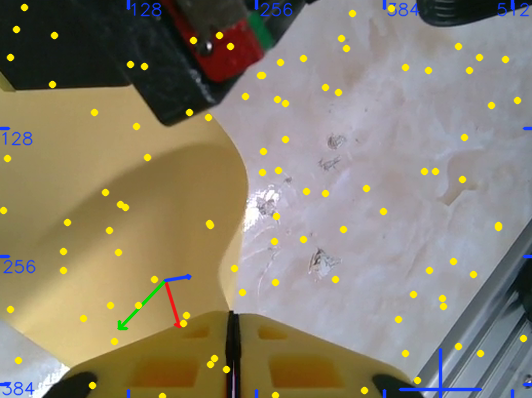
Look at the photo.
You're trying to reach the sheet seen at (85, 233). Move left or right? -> My answer: left.
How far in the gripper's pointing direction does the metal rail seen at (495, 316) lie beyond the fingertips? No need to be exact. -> Roughly 13 cm ahead of the tips.
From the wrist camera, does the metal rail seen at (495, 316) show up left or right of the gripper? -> I'd say right.
